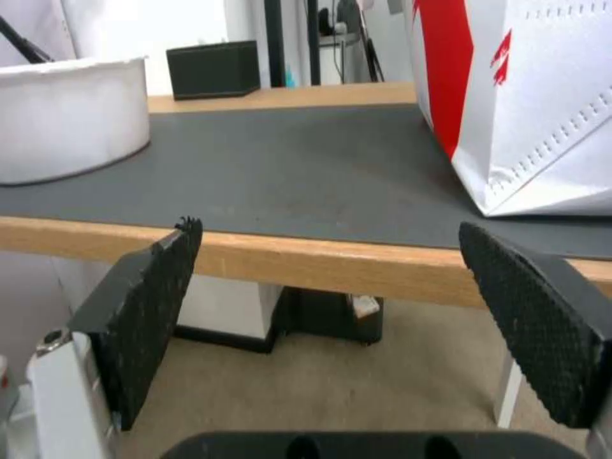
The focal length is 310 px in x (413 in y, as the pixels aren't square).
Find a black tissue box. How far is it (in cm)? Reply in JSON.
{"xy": [204, 71], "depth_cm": 78.3}
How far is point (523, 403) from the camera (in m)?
0.972
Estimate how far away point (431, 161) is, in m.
0.337
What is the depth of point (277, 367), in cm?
118.8
